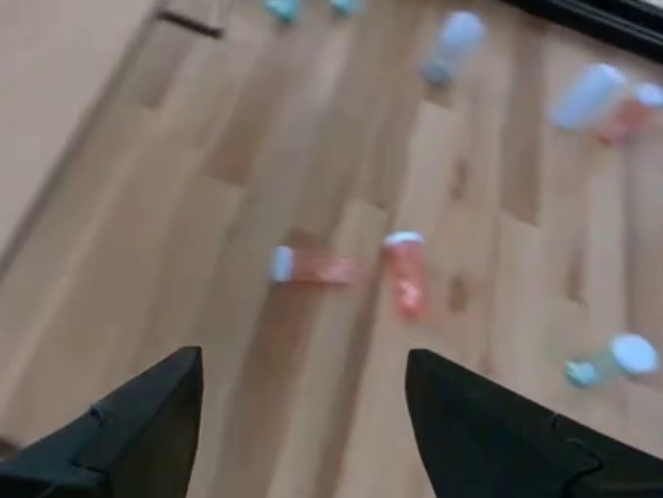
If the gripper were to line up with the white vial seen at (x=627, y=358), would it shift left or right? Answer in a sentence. From the hand's current position, the white vial seen at (x=627, y=358) is to the right.
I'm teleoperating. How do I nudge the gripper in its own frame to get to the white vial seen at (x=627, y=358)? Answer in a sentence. Using the gripper's own axes, the move from the fingertips to the white vial seen at (x=627, y=358) is 24.3 cm right, 11.3 cm down and 21.9 cm forward.
